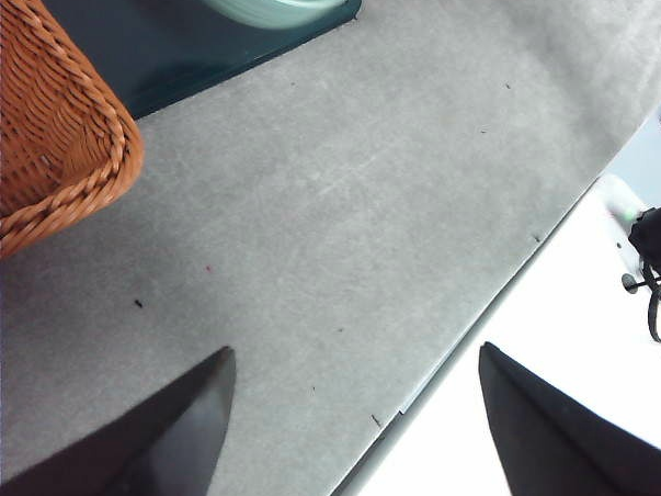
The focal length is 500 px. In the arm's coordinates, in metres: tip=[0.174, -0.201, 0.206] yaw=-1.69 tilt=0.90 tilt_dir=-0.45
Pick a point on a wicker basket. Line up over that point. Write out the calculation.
Wicker basket: pixel (71, 149)
Going straight down, the gripper lands at: (234, 435)
Gap right in the image ≈ -0.107 m
Gap up in the image ≈ 0.132 m
Image right, in the arm's axes = (cos(yaw), sin(yaw)) = (cos(-1.69), sin(-1.69)) = (-0.119, -0.993)
Image up, in the arm's axes = (-sin(yaw), cos(yaw)) = (0.993, -0.119)
Move = gap right × image right + gap up × image up = -0.107 × (-0.119, -0.993) + 0.132 × (0.993, -0.119) = (0.144, 0.091) m
Target = tip + move = (0.174, -0.201) + (0.144, 0.091) = (0.318, -0.110) m
Length of the move = √(0.144² + 0.091²) = 0.170 m
Lined up already (within 0.02 m)? 0.170 ≥ 0.02, so no
